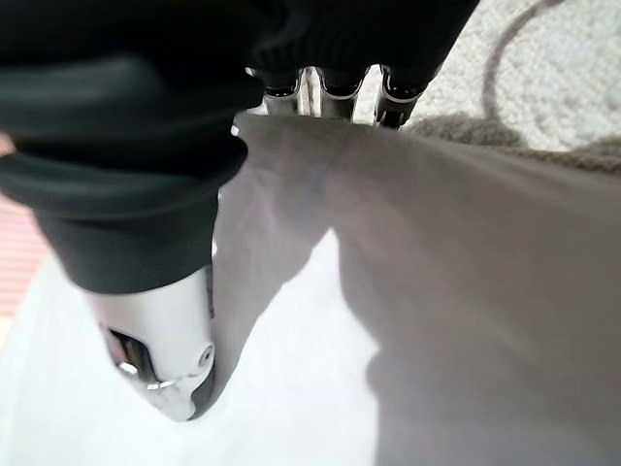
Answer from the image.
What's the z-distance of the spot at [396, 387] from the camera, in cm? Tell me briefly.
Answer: In this image, the depth of the spot at [396, 387] is roughly 10 cm.
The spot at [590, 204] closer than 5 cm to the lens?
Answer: No.
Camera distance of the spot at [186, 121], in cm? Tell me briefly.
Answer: Looking through the camera, the spot at [186, 121] is about 5 cm away.
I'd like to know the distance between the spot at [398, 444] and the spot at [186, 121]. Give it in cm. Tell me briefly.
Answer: From the spot at [398, 444] to the spot at [186, 121] it is 11 cm.
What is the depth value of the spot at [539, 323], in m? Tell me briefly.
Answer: The distance from the camera to the spot at [539, 323] is 0.10 m.
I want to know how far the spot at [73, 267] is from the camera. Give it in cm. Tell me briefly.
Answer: The distance between the lens and the spot at [73, 267] is 6 cm.
